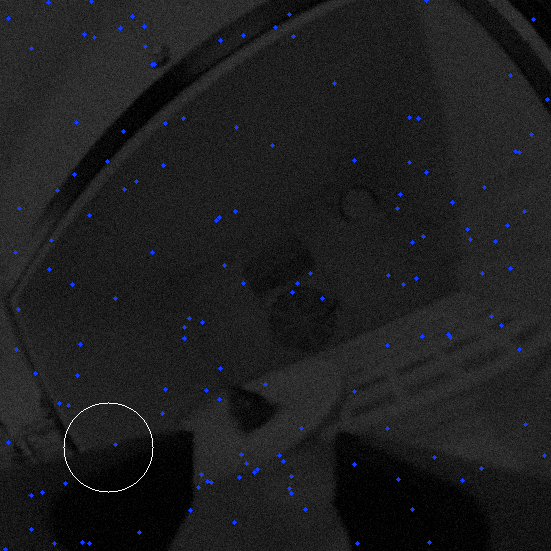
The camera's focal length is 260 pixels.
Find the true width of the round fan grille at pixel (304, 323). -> 8.2 cm
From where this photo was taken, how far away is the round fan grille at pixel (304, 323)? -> 30.8 cm
